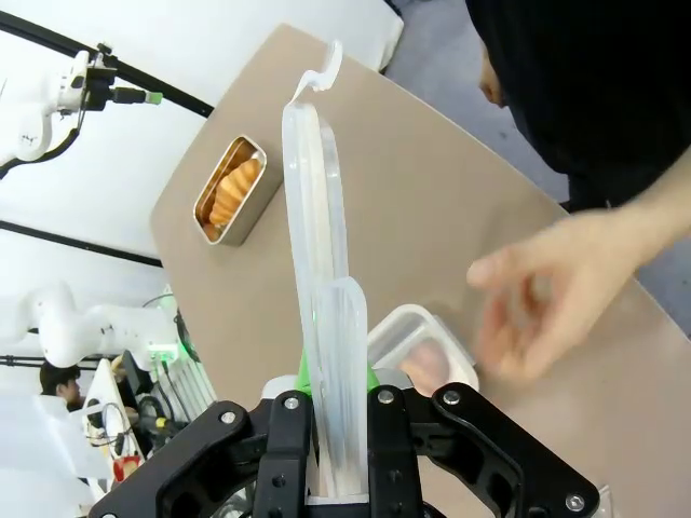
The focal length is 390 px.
Q1. Should the operator aim the camera further left or right to push the golden croissant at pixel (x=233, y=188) out of the frame sooner?
A1. right

Q2. If the goal is to get the golden croissant farther from the photo's vertical midline, should I tap its left or right side?
A2. right

